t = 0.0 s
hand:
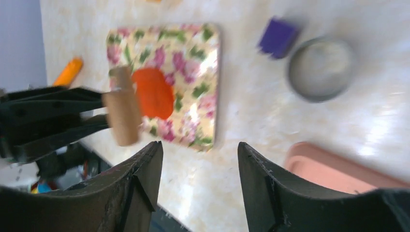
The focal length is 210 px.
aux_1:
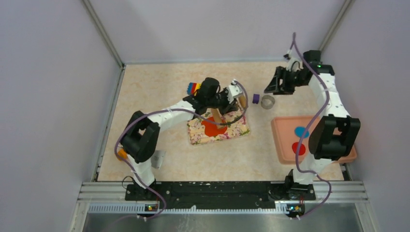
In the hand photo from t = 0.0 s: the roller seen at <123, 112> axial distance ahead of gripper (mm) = 62
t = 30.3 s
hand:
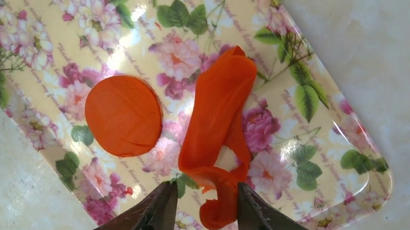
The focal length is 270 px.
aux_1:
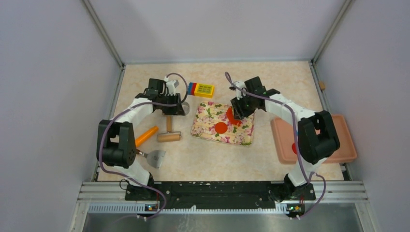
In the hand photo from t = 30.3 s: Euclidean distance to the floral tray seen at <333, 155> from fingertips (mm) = 99
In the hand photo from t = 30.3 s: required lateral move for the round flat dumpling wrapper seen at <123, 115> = left
